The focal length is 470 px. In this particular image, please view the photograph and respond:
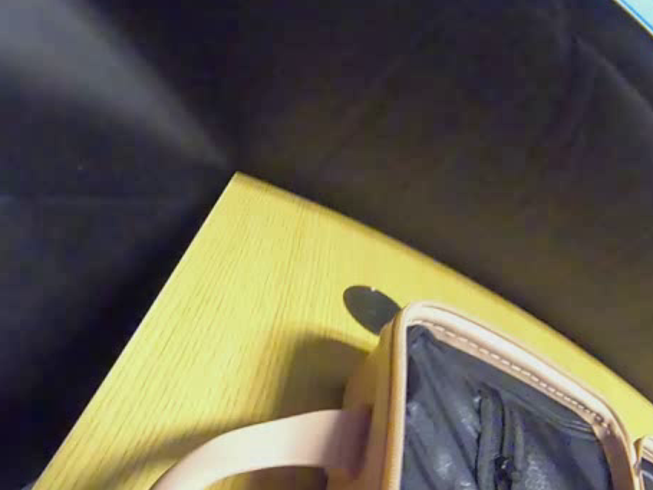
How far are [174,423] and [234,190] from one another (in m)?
0.227

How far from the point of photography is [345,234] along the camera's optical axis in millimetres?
376

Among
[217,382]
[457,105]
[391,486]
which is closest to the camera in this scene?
[391,486]

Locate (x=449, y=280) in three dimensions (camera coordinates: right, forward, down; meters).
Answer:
(0.109, 0.390, 0.029)

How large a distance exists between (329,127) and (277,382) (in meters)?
0.206

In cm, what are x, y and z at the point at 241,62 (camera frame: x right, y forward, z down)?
(-4.5, 30.4, -14.7)

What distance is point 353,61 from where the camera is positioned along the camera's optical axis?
0.295m

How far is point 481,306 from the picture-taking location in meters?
0.383

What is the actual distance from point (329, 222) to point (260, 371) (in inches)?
7.09

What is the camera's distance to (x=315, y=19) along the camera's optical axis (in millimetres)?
276

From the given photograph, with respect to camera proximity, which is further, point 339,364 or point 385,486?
point 339,364

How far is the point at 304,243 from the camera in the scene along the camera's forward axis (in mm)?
342

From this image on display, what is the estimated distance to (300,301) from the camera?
291 millimetres

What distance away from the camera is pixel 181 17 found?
275 millimetres

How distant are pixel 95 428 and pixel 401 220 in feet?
0.952

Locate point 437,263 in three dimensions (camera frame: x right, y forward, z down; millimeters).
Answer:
(100, 404, 14)

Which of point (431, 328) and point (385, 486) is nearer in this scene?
point (385, 486)

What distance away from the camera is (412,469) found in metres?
0.175

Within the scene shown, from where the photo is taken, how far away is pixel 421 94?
30.3cm

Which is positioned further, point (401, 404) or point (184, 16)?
point (184, 16)

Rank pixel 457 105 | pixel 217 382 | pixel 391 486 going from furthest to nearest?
pixel 457 105
pixel 217 382
pixel 391 486

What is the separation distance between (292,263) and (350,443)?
16.2cm

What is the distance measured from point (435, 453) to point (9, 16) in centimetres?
35.1
